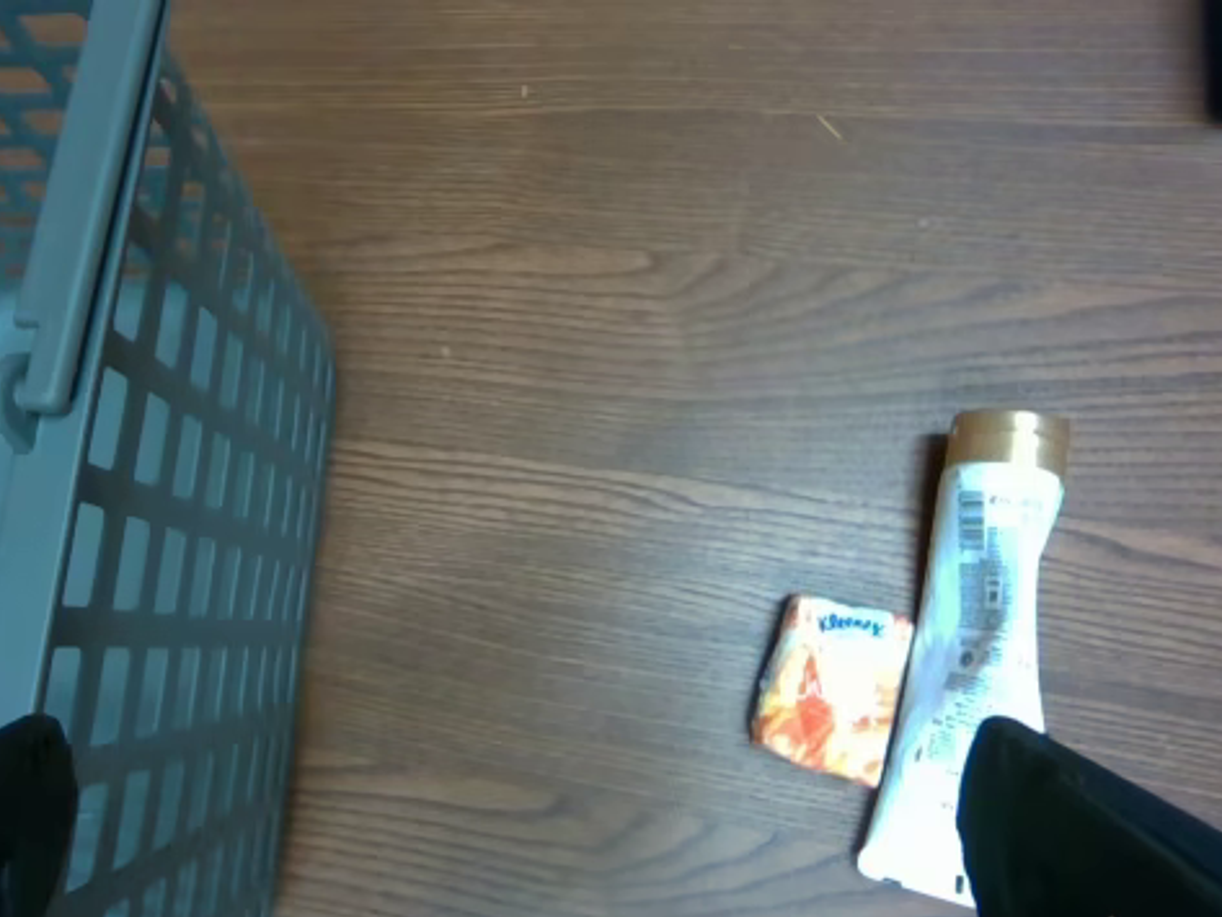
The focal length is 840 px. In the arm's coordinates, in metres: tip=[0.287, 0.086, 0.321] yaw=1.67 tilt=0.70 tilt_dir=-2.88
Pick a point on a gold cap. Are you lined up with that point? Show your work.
Gold cap: at (1014, 437)
Spot straight below the gripper: (593, 693)
Gap right in the image ≈ 0.184 m
Gap up in the image ≈ 0.108 m
Image right, in the arm's axes = (cos(yaw), sin(yaw)) = (cos(1.67), sin(1.67)) = (-0.099, 0.995)
Image up, in the arm's axes = (-sin(yaw), cos(yaw)) = (-0.995, -0.099)
Move = gap right * image right + gap up * image up = 0.184 * (-0.099, 0.995) + 0.108 * (-0.995, -0.099) = (-0.126, 0.172) m
New position = tip + move = (0.287, 0.086) + (-0.126, 0.172) = (0.161, 0.258) m
Length of the move = sqrt((-0.126)^2 + 0.172^2) = 0.213 m
Lined up (within 0.02 m)? 0.213 >= 0.02, so no
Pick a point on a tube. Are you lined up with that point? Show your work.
Tube: at (975, 670)
Spot straight below the gripper: (593, 693)
Gap right in the image ≈ 0.163 m
Gap up in the image ≈ 0.011 m
Image right, in the arm's axes = (cos(yaw), sin(yaw)) = (cos(1.67), sin(1.67)) = (-0.099, 0.995)
Image up, in the arm's axes = (-sin(yaw), cos(yaw)) = (-0.995, -0.099)
Move = gap right * image right + gap up * image up = 0.163 * (-0.099, 0.995) + 0.011 * (-0.995, -0.099) = (-0.027, 0.161) m
New position = tip + move = (0.287, 0.086) + (-0.027, 0.161) = (0.260, 0.247) m
Length of the move = sqrt((-0.027)^2 + 0.161^2) = 0.163 m
Lined up (within 0.02 m)? 0.163 >= 0.02, so no
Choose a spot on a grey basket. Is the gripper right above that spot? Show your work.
Grey basket: at (125, 422)
Spot straight below the gripper: (593, 693)
Gap right in the image ≈ -0.123 m
Gap up in the image ≈ 0.078 m
Image right, in the arm's axes = (cos(yaw), sin(yaw)) = (cos(1.67), sin(1.67)) = (-0.099, 0.995)
Image up, in the arm's axes = (-sin(yaw), cos(yaw)) = (-0.995, -0.099)
Move = gap right * image right + gap up * image up = -0.123 * (-0.099, 0.995) + 0.078 * (-0.995, -0.099) = (-0.065, -0.130) m
New position = tip + move = (0.287, 0.086) + (-0.065, -0.130) = (0.222, -0.044) m
Length of the move = sqrt((-0.065)^2 + (-0.130)^2) = 0.145 m
Lined up (within 0.02 m)? 0.145 >= 0.02, so no
